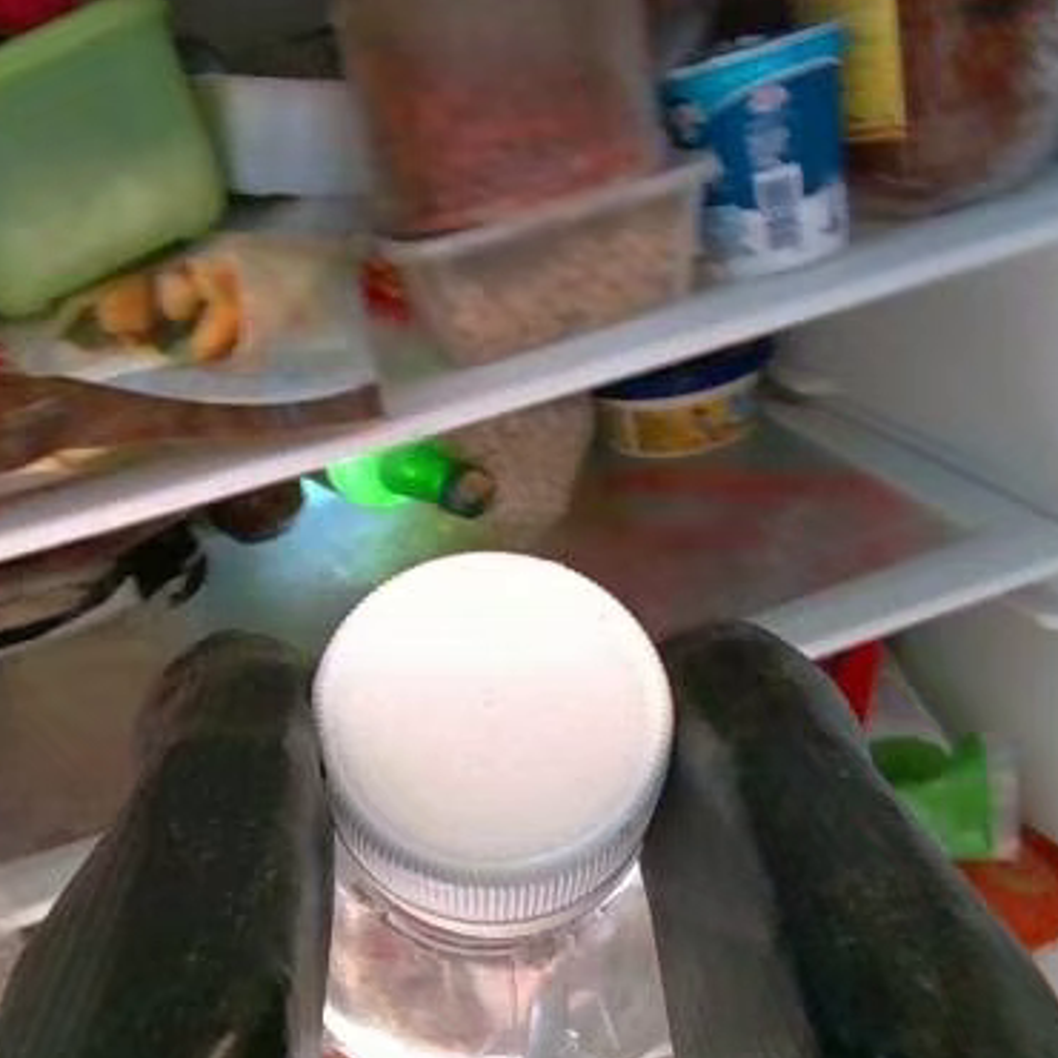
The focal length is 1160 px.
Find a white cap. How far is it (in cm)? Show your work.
Position in the image: (490, 690)
Edges: (493, 556), (493, 927)
Apparent size = 927 - 556 = 371 px
True size: about 3.0 cm
Depth = focal length * true size / apparent size = 1160 * 3.0 / 371 = 9.4 cm
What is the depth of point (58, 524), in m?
0.37
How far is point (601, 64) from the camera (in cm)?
36.1
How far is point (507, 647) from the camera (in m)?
0.09
